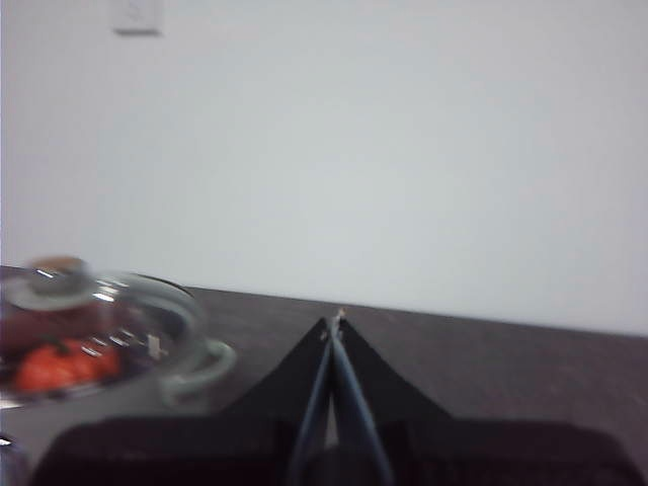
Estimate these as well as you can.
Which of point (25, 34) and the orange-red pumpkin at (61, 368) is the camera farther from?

point (25, 34)

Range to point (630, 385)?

59.8 cm

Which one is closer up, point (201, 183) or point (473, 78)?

point (473, 78)

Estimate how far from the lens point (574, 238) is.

72.4 cm

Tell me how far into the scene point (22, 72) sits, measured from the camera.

81.7 cm

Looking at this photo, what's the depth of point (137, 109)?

80.4 cm

